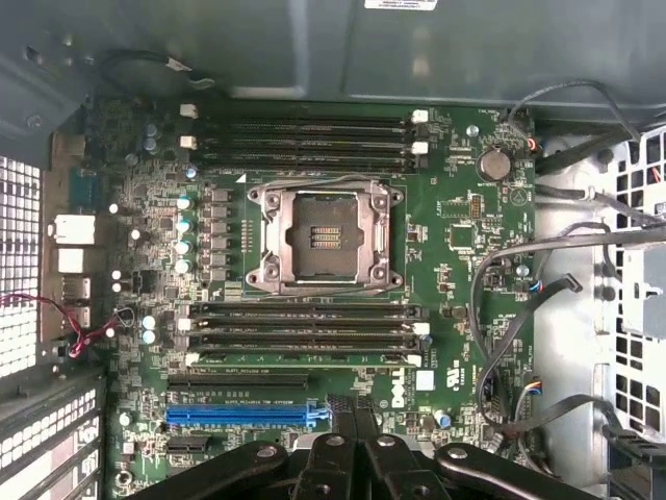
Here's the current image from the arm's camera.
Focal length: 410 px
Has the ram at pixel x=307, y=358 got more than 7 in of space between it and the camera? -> yes
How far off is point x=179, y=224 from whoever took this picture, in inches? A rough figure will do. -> Roughly 10 in.
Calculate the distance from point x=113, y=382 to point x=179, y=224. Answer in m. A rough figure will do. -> Around 0.11 m, point to point.
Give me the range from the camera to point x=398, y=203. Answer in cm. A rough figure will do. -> 28 cm from the camera.
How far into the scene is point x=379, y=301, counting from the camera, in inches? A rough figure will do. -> About 11 in from the camera.
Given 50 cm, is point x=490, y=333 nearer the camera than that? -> yes
